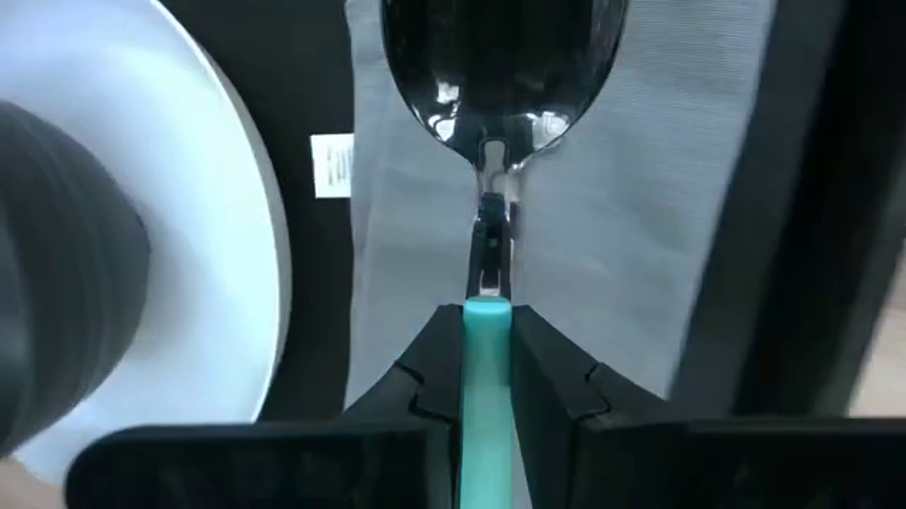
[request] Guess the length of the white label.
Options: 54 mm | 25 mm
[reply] 25 mm
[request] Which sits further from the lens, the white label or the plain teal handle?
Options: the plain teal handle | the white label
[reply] the white label
